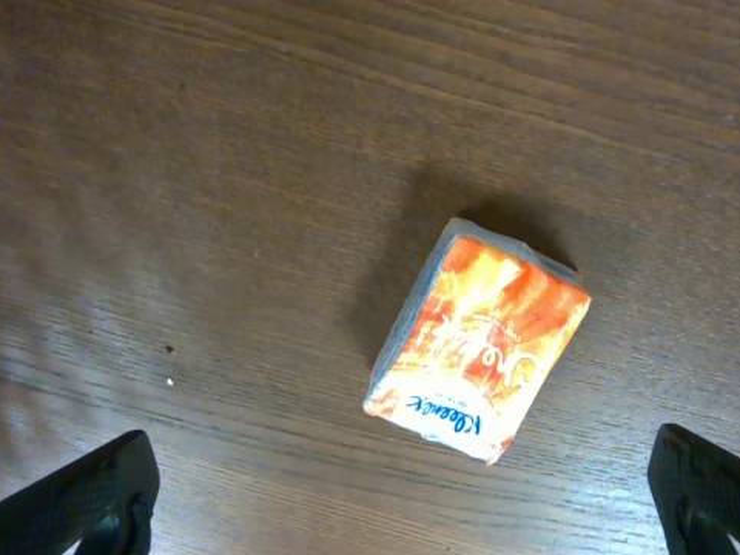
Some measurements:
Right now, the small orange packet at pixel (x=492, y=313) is 8.0 centimetres from the gripper tips.
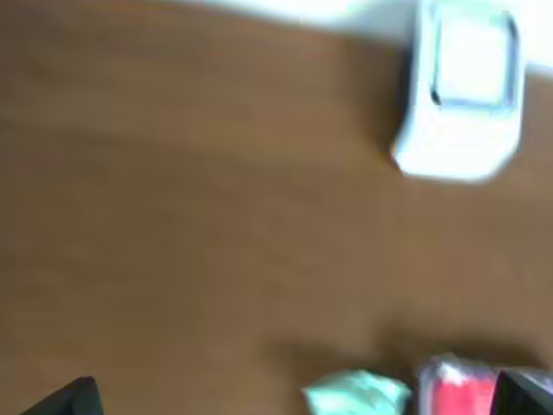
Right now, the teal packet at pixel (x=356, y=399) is 20.6 centimetres from the gripper tips.
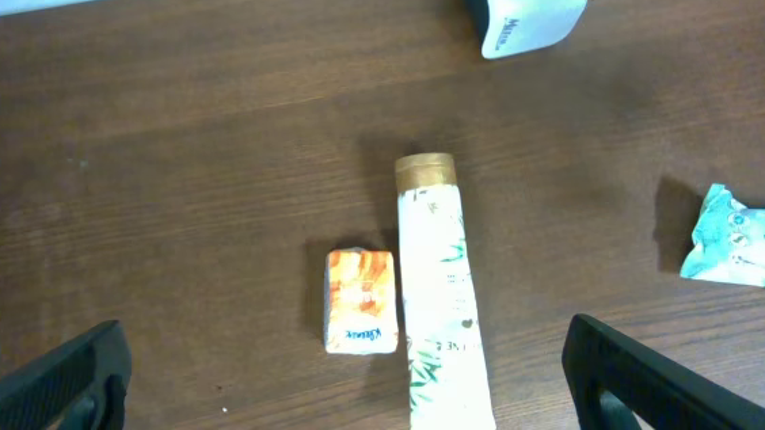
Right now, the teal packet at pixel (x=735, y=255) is 39.9 centimetres from the gripper tips.
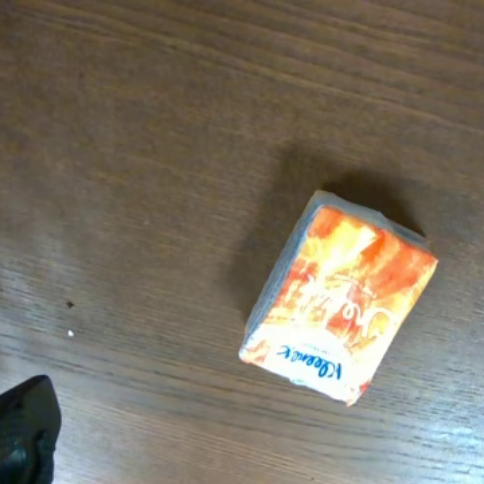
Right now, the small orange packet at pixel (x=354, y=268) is 8.0 centimetres from the gripper tips.
